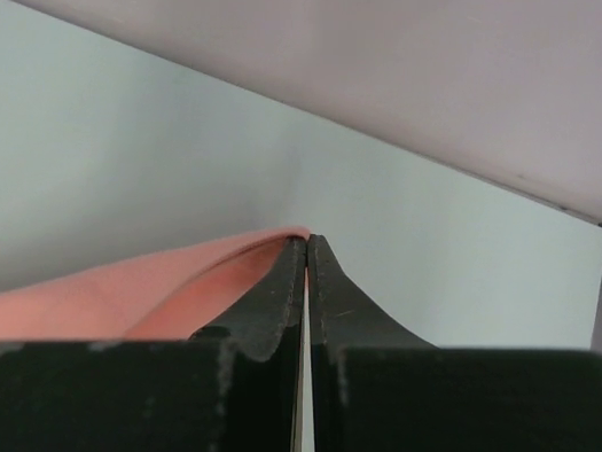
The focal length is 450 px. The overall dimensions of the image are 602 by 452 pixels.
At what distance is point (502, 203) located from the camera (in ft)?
1.08

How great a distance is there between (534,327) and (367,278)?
134 millimetres

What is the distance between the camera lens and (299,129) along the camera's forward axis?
0.30 m

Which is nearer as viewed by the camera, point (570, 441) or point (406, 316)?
point (570, 441)

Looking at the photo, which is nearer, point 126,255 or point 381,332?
point 381,332

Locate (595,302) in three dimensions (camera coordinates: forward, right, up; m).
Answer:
(0.335, 0.225, -0.058)

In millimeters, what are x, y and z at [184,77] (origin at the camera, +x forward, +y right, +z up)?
(281, -73, 92)

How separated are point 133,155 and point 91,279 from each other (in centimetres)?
8.0

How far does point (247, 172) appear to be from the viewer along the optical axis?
291 millimetres

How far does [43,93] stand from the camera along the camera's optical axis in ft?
0.88

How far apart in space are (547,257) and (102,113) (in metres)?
0.33

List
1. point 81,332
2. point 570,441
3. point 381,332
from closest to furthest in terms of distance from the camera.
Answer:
point 570,441, point 381,332, point 81,332

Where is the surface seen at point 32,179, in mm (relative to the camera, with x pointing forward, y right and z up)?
(266, -159, 28)

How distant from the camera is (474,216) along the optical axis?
321mm

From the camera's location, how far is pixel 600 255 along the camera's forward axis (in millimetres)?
342

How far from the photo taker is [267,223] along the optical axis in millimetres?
293

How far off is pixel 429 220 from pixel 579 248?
0.13 meters

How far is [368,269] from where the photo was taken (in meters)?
0.30

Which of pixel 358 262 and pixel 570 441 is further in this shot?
pixel 358 262

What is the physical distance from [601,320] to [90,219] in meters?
0.37

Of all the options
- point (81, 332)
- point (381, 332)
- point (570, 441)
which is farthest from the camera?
point (81, 332)

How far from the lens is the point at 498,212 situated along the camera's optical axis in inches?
12.86

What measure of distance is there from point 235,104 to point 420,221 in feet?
0.48
